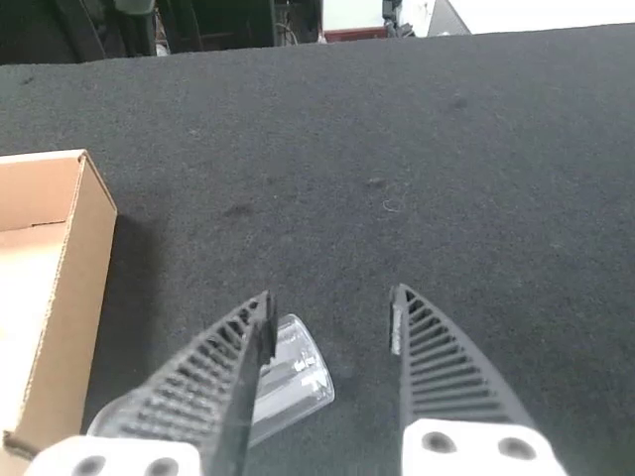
**Question:** Could you estimate how far the spot at pixel x=110, y=81 is from the camera?
**Answer:** From the lens, the spot at pixel x=110, y=81 is about 396 mm away.

**Question:** Note to self: check how much farther the spot at pixel x=63, y=109 is from the camera than the spot at pixel x=482, y=321.
**Answer:** From the viewpoint, the spot at pixel x=63, y=109 is farther than the spot at pixel x=482, y=321 by approximately 124 mm.

**Question:** Who is nearer to the camera, the spot at pixel x=368, y=366 or the spot at pixel x=462, y=145?
**Answer:** Of the two, the spot at pixel x=368, y=366 and the spot at pixel x=462, y=145, the one nearest the camera is the spot at pixel x=368, y=366.

